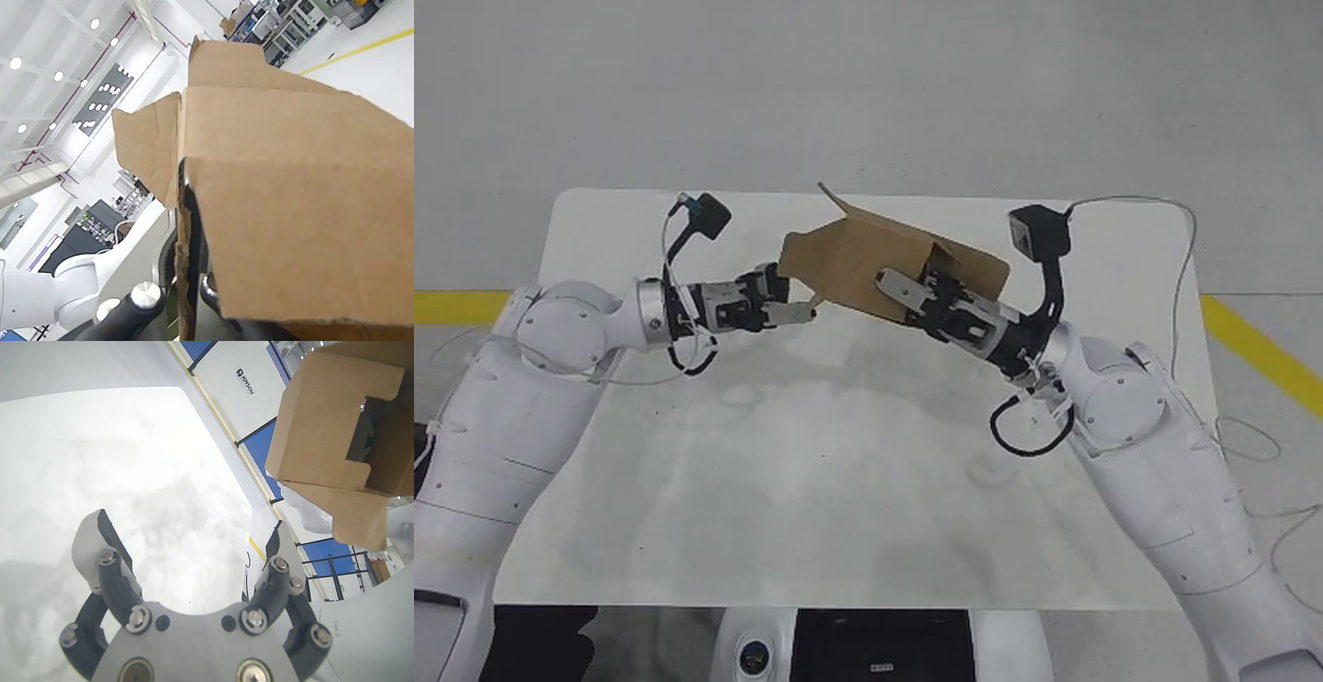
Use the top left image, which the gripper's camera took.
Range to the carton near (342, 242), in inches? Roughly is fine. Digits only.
3
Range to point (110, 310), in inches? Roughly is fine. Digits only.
3
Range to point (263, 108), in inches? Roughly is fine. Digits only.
4
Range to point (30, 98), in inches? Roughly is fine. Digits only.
235
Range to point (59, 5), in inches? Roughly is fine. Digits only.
204
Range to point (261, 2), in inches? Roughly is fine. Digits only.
195
